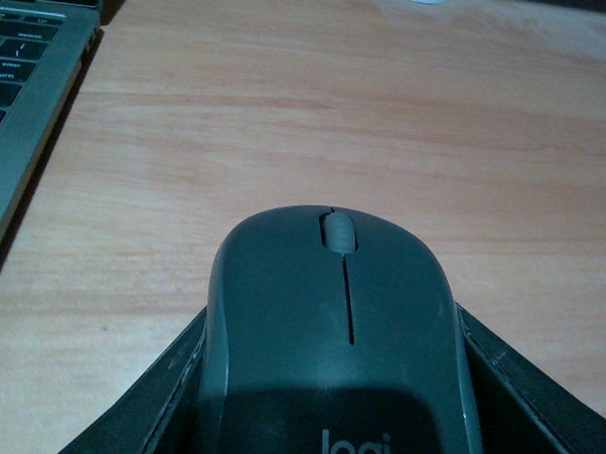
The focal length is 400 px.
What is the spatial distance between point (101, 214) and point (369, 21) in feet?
0.90

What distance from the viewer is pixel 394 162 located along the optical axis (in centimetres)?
19.8

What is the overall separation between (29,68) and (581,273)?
25.0 cm

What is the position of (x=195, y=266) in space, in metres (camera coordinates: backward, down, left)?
(-0.132, 0.013, 0.036)

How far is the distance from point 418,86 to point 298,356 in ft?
0.77

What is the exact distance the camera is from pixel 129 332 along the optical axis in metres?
0.11

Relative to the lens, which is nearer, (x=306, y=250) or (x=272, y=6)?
(x=306, y=250)

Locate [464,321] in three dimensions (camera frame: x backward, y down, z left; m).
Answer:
(-0.090, 0.021, -0.036)

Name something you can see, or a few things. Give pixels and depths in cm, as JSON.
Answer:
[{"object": "mouse", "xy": [340, 373], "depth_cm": 7.1}]

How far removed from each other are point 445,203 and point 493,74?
172 mm

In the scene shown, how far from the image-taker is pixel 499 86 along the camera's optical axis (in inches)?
11.26

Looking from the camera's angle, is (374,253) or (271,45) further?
(271,45)

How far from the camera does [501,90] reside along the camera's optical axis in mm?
282

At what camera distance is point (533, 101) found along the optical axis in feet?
0.92

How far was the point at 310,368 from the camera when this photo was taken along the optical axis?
0.233ft

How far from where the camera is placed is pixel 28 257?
0.12m

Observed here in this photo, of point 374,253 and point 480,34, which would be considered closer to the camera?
point 374,253

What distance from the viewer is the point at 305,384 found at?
0.07m
